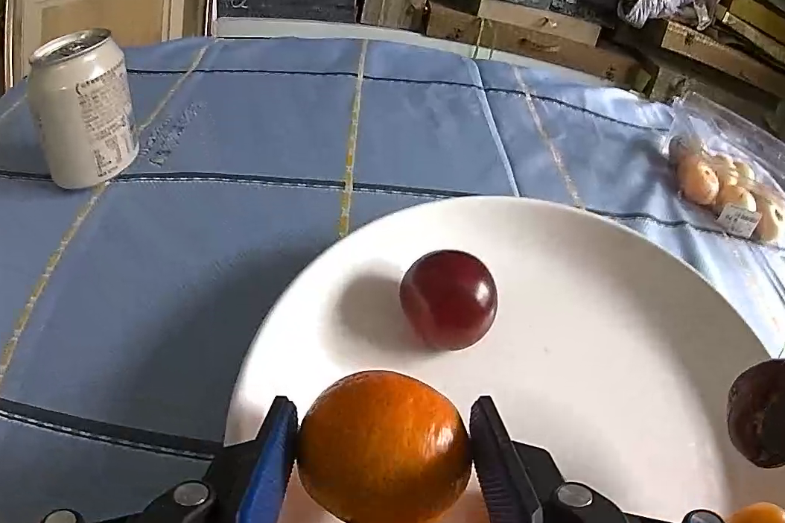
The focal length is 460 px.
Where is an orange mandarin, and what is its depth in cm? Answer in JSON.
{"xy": [382, 451], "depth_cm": 10.3}
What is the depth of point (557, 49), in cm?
105.8
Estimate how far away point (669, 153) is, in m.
0.36
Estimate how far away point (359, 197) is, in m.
0.27
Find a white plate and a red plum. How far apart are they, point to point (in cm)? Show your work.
White plate: pixel (605, 261), depth ≈ 22.5 cm
Red plum: pixel (448, 297), depth ≈ 17.1 cm
Gap across the image ≈ 9.6 cm
Depth gap = 22.5 - 17.1 = 5.4 cm
Distance = √(gap across the image² + depth gap²) = √(9.6² + 5.4²) = 11.0 cm
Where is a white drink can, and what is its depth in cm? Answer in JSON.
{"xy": [83, 119], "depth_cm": 20.6}
